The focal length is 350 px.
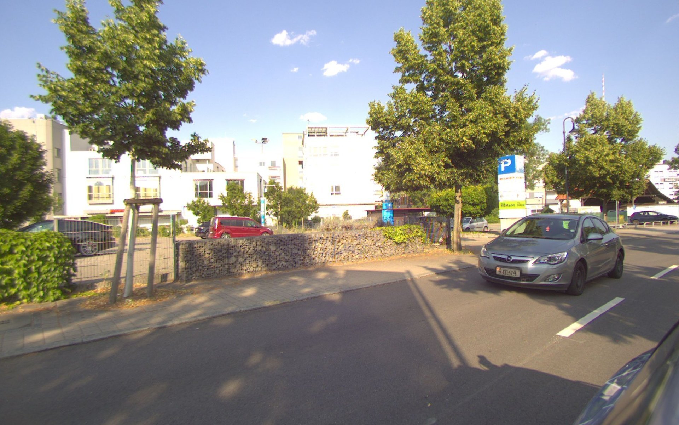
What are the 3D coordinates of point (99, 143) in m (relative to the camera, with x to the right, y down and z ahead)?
(-3.80, -1.00, 5.68)

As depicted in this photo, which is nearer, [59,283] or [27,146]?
[59,283]

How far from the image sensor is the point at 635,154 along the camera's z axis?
68.3ft

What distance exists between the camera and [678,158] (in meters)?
34.8

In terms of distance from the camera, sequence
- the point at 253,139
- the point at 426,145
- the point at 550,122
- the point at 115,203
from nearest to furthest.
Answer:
the point at 426,145 → the point at 253,139 → the point at 115,203 → the point at 550,122

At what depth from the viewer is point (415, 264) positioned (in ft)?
30.6

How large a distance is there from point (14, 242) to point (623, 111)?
2757 cm

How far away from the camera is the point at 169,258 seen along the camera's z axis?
7.45 meters

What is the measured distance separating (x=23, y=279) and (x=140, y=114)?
10.1ft

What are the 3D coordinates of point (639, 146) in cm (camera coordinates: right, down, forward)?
(1804, -353, 2078)

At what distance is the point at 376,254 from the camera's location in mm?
10688

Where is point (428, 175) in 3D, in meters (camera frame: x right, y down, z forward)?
(2.80, -0.96, 10.55)

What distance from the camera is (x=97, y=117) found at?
204 inches

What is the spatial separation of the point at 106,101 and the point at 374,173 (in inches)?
379

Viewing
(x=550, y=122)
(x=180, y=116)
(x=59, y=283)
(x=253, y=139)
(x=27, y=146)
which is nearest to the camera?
(x=180, y=116)

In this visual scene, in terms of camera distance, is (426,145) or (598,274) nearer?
(598,274)

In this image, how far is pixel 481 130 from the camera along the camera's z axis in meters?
10.4

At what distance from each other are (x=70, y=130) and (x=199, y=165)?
60.9 metres

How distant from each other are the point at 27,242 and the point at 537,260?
8.44m

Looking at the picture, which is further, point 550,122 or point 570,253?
point 550,122

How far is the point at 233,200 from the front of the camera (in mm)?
42327

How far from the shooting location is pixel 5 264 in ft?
17.5

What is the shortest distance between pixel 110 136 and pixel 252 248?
3.65m
